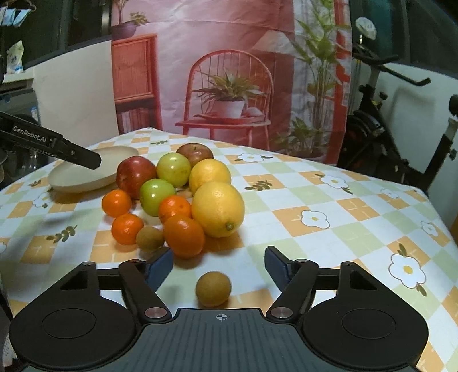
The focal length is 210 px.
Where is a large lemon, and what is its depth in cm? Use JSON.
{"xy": [217, 209], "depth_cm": 20.6}
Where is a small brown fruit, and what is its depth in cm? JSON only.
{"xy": [213, 289], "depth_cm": 14.5}
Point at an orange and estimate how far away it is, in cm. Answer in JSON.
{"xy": [183, 236], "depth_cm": 19.2}
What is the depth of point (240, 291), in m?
0.17
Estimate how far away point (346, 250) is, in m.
0.21
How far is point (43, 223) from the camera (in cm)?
23.9
